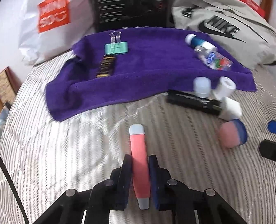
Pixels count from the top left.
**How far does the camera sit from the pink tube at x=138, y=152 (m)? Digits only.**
0.118

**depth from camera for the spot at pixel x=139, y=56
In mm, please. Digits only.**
230

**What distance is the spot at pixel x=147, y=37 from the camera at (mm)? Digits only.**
281

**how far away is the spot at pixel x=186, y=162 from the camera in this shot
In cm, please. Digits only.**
11.9

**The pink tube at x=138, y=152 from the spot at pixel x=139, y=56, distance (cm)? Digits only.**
18.5

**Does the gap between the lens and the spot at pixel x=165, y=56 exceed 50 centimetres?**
No.

